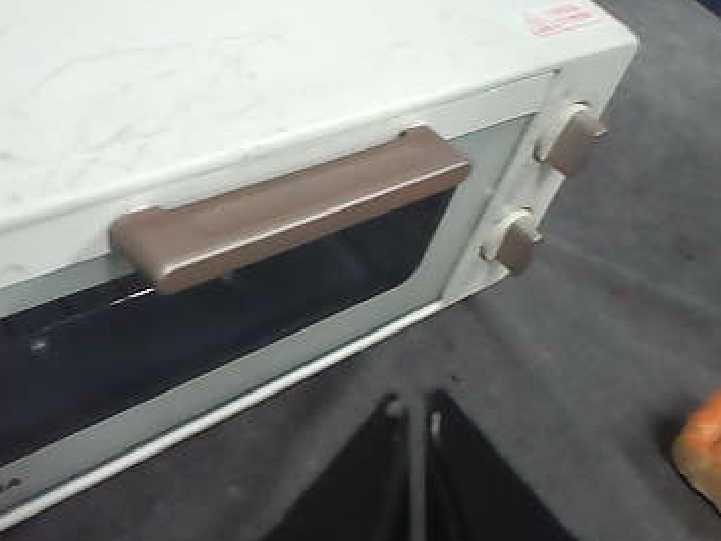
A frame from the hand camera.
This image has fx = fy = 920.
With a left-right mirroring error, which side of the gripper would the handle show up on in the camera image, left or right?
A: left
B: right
B
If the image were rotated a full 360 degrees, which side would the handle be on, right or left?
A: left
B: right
A
